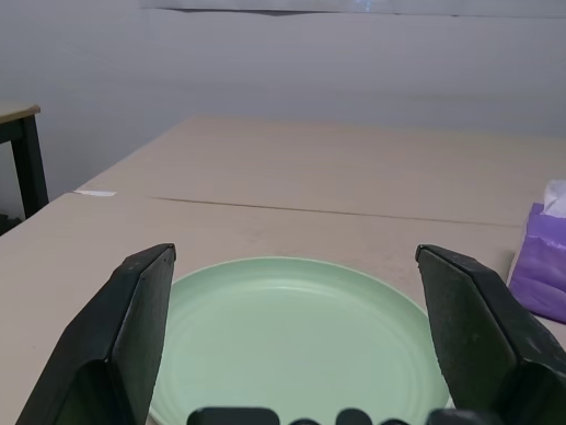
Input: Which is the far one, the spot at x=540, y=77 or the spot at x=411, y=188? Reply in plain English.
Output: Probably the spot at x=540, y=77.
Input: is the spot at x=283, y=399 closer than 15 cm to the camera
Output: nope
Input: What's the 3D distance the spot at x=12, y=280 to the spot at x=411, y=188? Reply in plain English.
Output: About 49.6 cm apart.
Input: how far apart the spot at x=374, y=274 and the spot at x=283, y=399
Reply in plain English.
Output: Estimated: 18.0 cm.
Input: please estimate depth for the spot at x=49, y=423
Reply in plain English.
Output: It's roughly 6.3 cm from the lens.
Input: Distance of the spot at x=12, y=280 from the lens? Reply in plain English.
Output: It's roughly 33.9 cm from the lens.
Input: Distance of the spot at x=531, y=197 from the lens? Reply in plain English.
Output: The depth is 60.4 cm.
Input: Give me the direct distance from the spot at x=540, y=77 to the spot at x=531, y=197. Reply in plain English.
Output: Around 102.8 cm.
